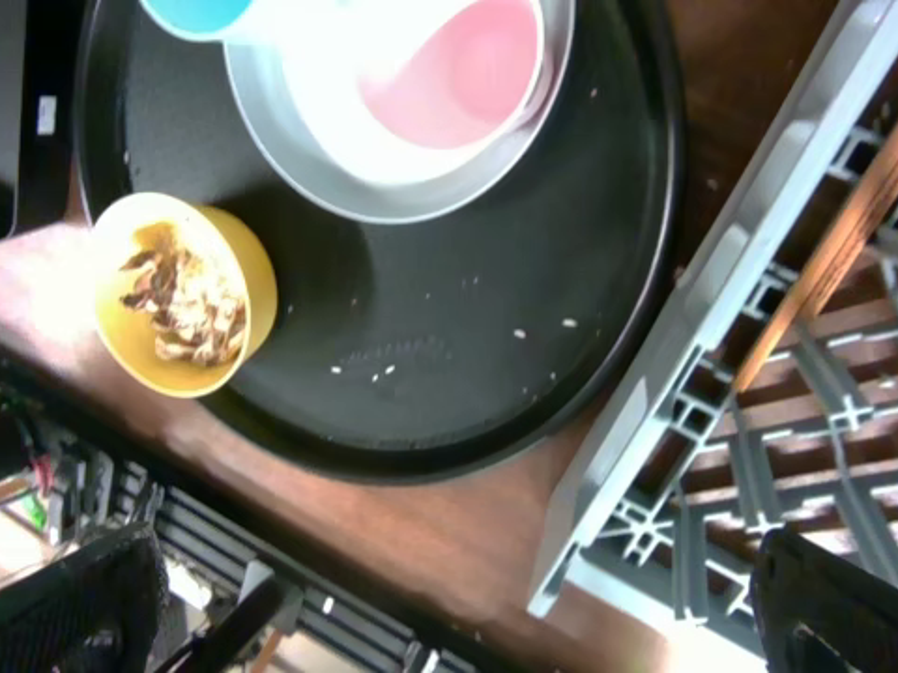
> From the wrist camera, does the grey plate seen at (406, 204) show up left or right of the gripper?
Left
> How far forward along the gripper's pointing direction does the grey plate seen at (406, 204) sit relative to the gripper's fingertips?
Around 25.3 cm
